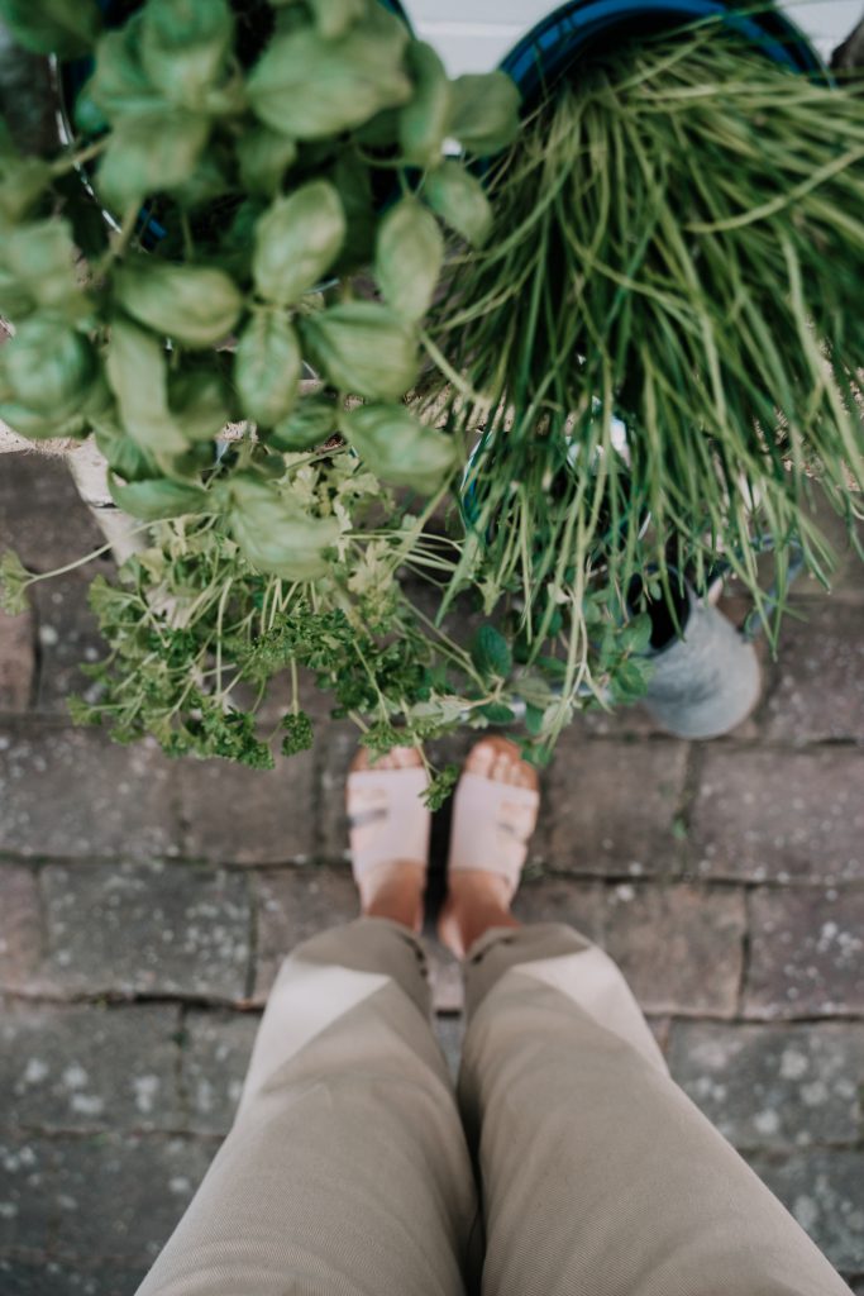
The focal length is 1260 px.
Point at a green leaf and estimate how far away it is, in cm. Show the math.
Location: (143, 389)
Edges: (119, 317), (160, 461)
Size in the image = √((160 - 119)² + (461 - 317)²) = 150 px
Real size ≈ 6.4 cm
Depth = focal length · real size / size in the image = 1260 · 6.4 / 150 = 53.8 cm
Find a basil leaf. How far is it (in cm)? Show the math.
Location: (330, 77)
Edges: (252, 105), (404, 48)
Size in the image = √((404 - 252)² + (105 - 48)²) = 162 px
Real size ≈ 6.8 cm
Depth = focal length · real size / size in the image = 1260 · 6.8 / 162 = 52.9 cm
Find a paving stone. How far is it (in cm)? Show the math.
Location: (147, 929)
Edges: (48, 924), (248, 934)
Size in the image = √((248 - 48)² + (934 - 924)²) = 200 px
Real size ≈ 19.4 cm
Depth = focal length · real size / size in the image = 1260 · 19.4 / 200 = 122.2 cm
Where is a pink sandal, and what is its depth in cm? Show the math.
Location: (492, 822)
Edges: (500, 739), (507, 900)
Size in the image = √((507 - 500)² + (900 - 739)²) = 161 px
Real size ≈ 15.5 cm
Depth = focal length · real size / size in the image = 1260 · 15.5 / 161 = 121.3 cm
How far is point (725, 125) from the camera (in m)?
0.635
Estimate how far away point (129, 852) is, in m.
1.223
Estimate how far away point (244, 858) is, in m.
1.223
